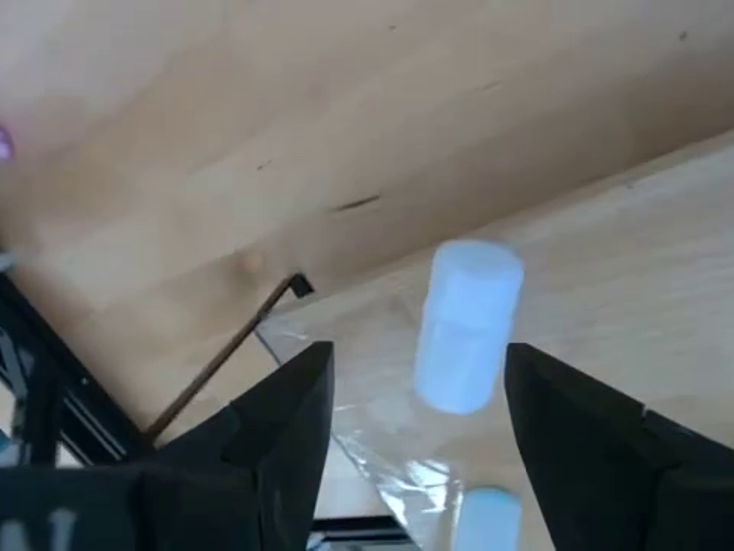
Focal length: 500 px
quick q: the bottle @ x=467, y=325 under 30 cm from the cam?
[A] Yes
[B] No
[A]
Which is nearer to us in this shot, the spot at x=129, y=293 or the spot at x=491, y=233?
[A] the spot at x=129, y=293
[B] the spot at x=491, y=233
[B]
how far apart the bottle @ x=467, y=325 and the spot at x=470, y=221
[A] 7.1 cm
[B] 4.8 cm
[C] 3.3 cm
[A]
Compare the depth of the spot at x=48, y=366 and the spot at x=650, y=369; which is closer to the camera?
[A] the spot at x=650, y=369
[B] the spot at x=48, y=366
[A]
Is it the spot at x=555, y=490 or the spot at x=733, y=75 that's closer to the camera?
[A] the spot at x=733, y=75
[B] the spot at x=555, y=490
[B]
